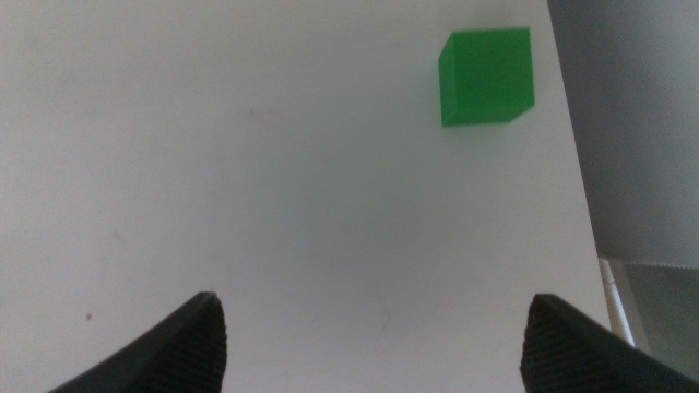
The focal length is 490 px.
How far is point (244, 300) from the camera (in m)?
0.352
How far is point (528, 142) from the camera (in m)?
0.354
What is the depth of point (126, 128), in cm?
36.0
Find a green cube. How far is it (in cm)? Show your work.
Position in the image: (486, 72)
Edges: (440, 79), (532, 73)
Size in pixels = √((532 - 440)² + (79 - 73)²) = 92 px
True size ≈ 6.1 cm
Depth = focal length · true size / size in pixels = 490 · 6.1 / 92 = 32.5 cm
